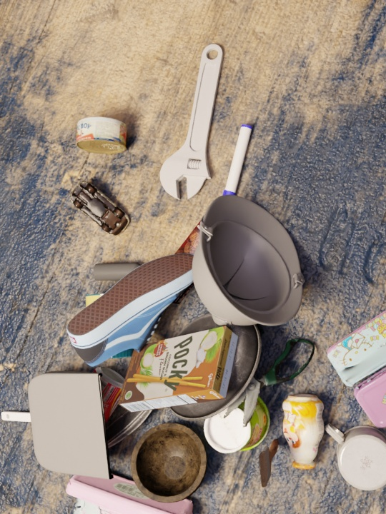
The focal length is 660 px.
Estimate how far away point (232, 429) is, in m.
0.957
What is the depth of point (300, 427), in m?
0.971
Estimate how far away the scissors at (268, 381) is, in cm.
99.1
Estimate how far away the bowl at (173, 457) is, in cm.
104.5
